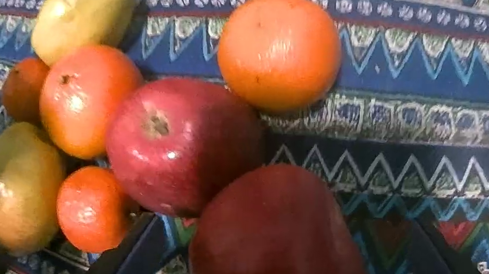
Were this image turned on its side clockwise, would the yellow pear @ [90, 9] be shown above or below the orange @ [280, 51]?
=> above
If the picture were gradually cropped from its left side, which of the orange @ [280, 51] or the yellow pear would survive longer?
=> the orange
Switching sharp focus from the orange @ [280, 51] to the dark red apple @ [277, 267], should the focus distance move farther or nearer?
=> nearer
If the photo were rotated 90 degrees clockwise, which would be further right: the orange @ [280, 51] or the dark red apple?
=> the orange
If a horizontal line swept down the image from its top edge, which would it touch first, the dark red apple or the orange @ [280, 51]?
=> the orange
